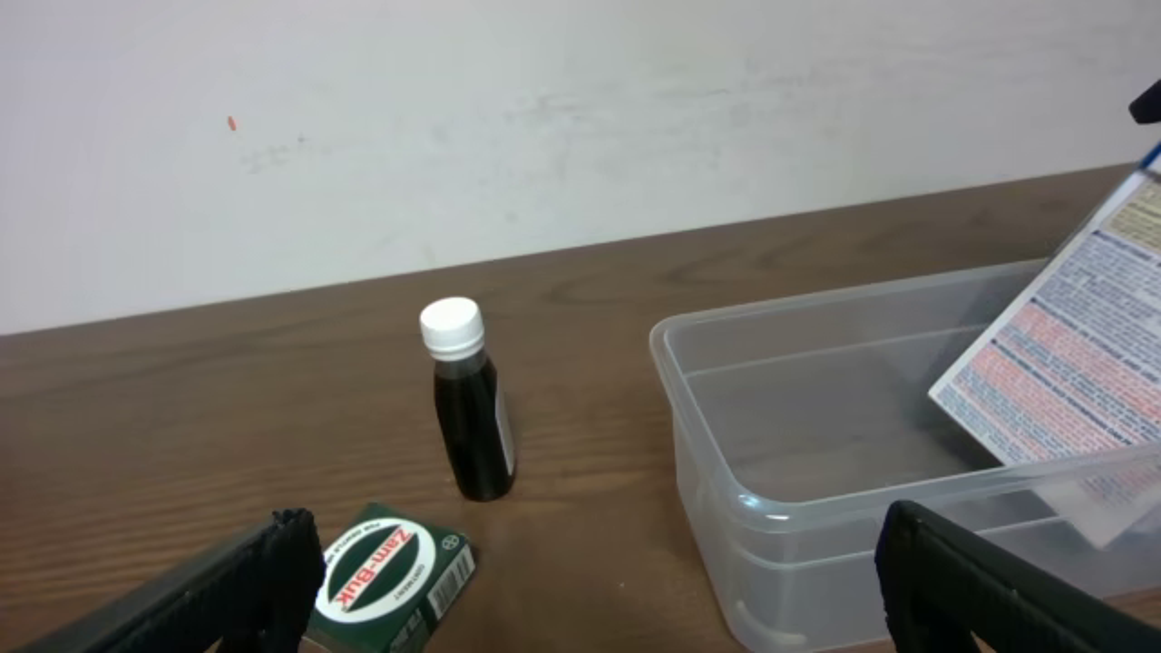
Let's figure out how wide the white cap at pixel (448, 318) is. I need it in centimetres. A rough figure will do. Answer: 3 centimetres.
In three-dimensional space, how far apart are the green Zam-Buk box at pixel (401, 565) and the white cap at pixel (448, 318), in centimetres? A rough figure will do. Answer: 12 centimetres.
